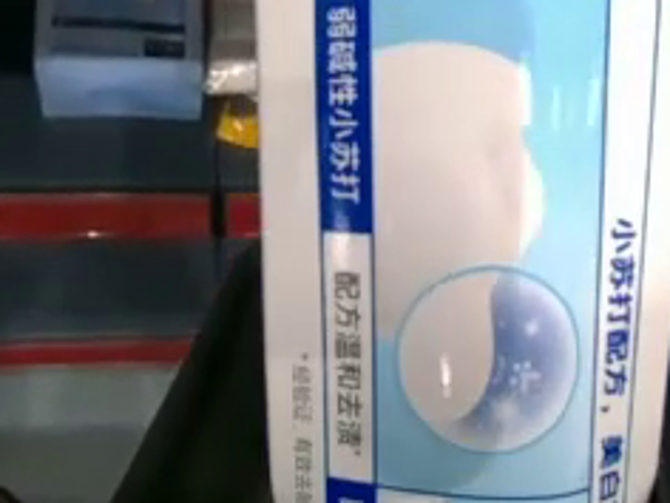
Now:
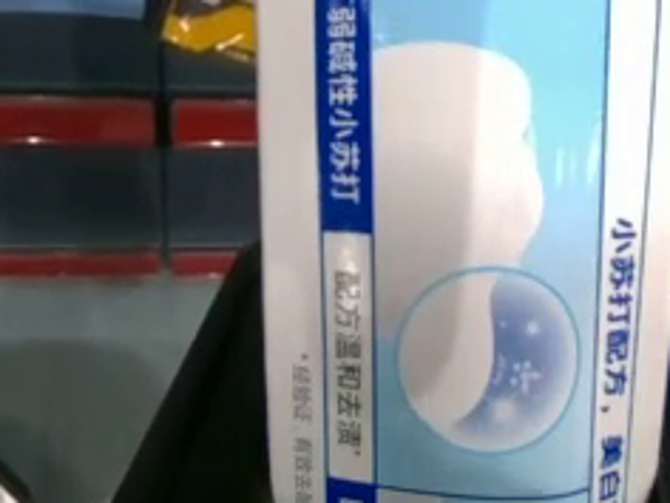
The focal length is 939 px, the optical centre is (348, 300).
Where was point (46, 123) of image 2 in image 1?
[107, 218]
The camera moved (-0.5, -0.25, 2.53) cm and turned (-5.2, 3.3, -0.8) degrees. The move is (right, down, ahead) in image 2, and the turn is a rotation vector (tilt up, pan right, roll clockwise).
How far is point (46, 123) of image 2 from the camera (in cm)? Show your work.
In image 1: (107, 218)
Lens distortion: small
With the camera's turn undone = (107, 218) rotated by (5.2, -3.3, 0.8) degrees = (47, 125)
Disparity in y = 125 − 123 = 2 px, too small to triangulate
Depth by eye ≈ 67.5 cm
